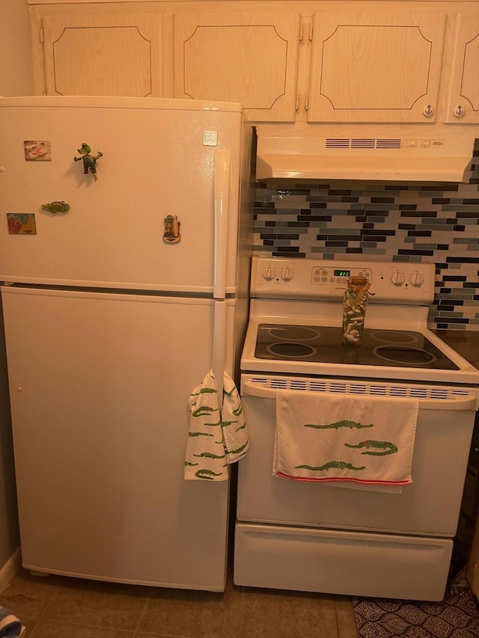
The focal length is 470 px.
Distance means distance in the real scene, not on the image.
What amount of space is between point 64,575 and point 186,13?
201 centimetres

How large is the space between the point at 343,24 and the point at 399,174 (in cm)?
54

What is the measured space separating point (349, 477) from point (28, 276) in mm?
1179

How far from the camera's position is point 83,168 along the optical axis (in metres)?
1.33

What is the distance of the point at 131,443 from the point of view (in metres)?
1.50

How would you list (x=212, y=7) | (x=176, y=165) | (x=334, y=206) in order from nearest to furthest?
(x=176, y=165)
(x=212, y=7)
(x=334, y=206)

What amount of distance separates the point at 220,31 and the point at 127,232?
815 mm

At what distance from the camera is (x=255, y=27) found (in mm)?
1582

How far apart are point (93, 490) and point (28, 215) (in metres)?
0.90

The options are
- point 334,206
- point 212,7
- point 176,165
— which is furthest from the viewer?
point 334,206

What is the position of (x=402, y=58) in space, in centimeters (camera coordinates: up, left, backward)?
(87, -54, -156)

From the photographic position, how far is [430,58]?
155 cm

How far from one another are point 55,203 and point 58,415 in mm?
669

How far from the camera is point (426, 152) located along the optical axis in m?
1.61

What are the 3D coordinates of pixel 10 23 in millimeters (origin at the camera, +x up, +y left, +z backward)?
(994, 768, -1573)

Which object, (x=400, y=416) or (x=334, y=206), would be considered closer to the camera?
(x=400, y=416)

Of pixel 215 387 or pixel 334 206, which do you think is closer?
pixel 215 387

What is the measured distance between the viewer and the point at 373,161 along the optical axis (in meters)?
1.60

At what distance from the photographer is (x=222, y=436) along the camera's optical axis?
1436 mm

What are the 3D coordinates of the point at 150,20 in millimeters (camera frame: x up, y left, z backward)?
(1033, 307, -1619)

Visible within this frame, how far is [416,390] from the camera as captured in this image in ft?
4.75

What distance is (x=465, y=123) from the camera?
1591mm
